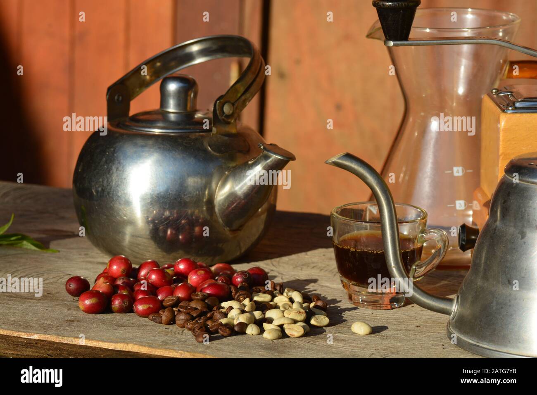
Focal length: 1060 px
Q: Give me the depth of the glass carafe. Round it.
A: Around 79 centimeters
Q: Give me the depth of the stainless steel kettle located at (179, 164). Round it.
A: Around 77 centimeters
Q: Give me the depth of the kettle lid located at (172, 109). Round it.
A: Around 81 centimeters
Q: Give me the depth of the pile of coffee beans. Round it.
A: Around 71 centimeters
Q: Give me the depth of the surface at (469, 295). Round it.
A: Around 65 centimeters
Q: Give me the depth of the glass coffee cup. Round it.
A: Around 70 centimeters
Q: What's the depth of the surface at (498, 141) in this frame? Round it.
A: Around 72 centimeters
Q: Judging from the image, how far is the kettle lid located at (172, 109) from the surface at (205, 276)? Round it.
A: Around 14 centimeters
